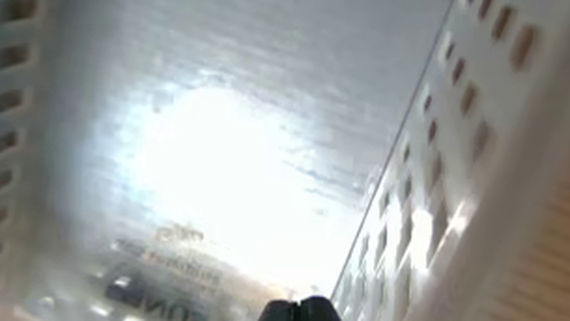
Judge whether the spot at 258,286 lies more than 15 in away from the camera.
No
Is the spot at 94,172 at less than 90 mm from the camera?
No
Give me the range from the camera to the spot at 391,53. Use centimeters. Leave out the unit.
15.7
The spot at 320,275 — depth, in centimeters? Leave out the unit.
18.6
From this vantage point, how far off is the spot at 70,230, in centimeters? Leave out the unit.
20.2
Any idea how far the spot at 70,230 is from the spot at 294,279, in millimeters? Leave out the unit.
76
